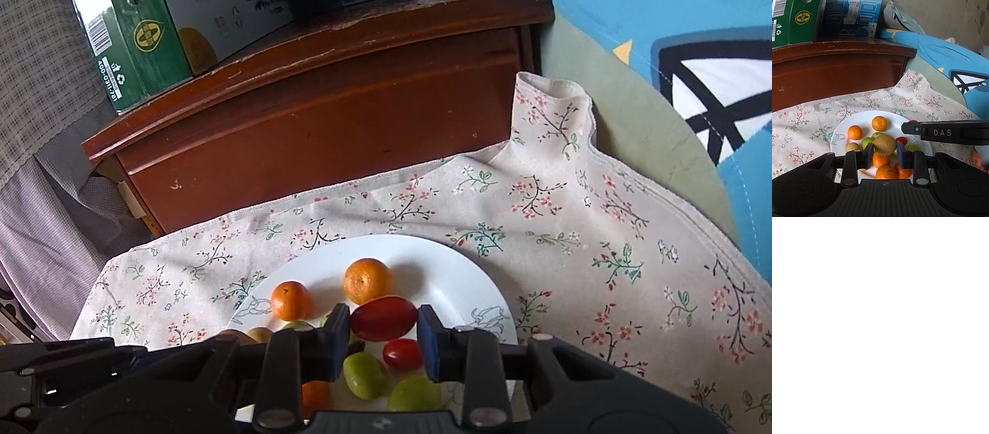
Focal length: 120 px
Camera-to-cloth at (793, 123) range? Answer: 24.0 cm.
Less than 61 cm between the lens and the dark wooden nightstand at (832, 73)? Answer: Yes
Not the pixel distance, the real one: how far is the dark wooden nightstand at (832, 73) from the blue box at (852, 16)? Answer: They're about 30.2 cm apart.
